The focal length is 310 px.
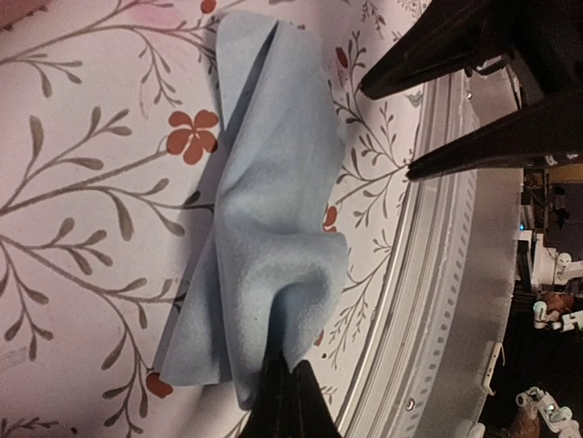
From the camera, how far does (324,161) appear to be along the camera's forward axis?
121 mm

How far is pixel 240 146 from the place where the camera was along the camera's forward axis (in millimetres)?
90

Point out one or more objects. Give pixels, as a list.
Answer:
- cloth (272, 229)

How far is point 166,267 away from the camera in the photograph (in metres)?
0.084

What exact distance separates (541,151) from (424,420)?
25.3cm

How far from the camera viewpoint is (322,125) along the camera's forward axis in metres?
0.120

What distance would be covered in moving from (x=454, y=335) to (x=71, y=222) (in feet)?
0.963

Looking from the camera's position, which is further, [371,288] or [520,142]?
[371,288]

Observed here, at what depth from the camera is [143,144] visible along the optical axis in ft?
0.259

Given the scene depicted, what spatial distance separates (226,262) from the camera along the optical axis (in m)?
0.082

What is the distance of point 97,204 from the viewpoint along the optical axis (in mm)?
71

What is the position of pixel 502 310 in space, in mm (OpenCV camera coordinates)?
(371, 167, 434)

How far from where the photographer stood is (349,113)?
0.450 feet

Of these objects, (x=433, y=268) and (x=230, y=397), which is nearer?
(x=230, y=397)

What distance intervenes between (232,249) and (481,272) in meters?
0.318

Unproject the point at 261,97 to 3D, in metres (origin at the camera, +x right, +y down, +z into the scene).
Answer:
(-0.009, -0.038, 0.095)

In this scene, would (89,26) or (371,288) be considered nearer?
(89,26)

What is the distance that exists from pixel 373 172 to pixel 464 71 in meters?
0.209
